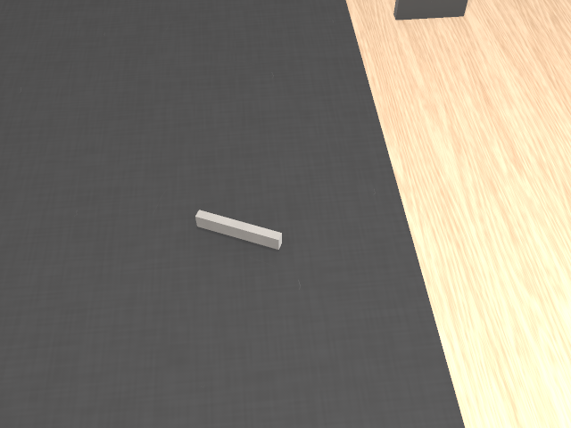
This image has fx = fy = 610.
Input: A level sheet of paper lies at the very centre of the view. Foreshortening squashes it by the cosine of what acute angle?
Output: approximately 39 deg
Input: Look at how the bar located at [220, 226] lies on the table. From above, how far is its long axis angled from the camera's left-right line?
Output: approximately 19 deg
